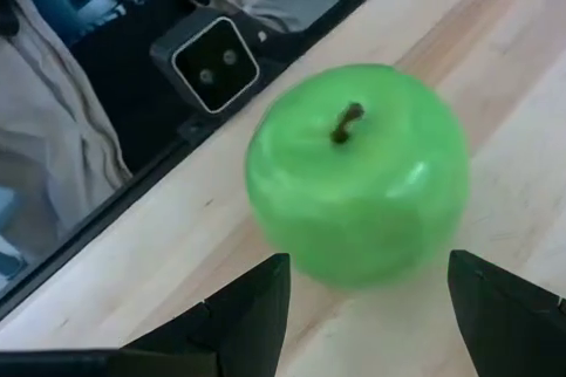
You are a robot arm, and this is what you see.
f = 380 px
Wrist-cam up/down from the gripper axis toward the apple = up
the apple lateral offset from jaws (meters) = left 0.005
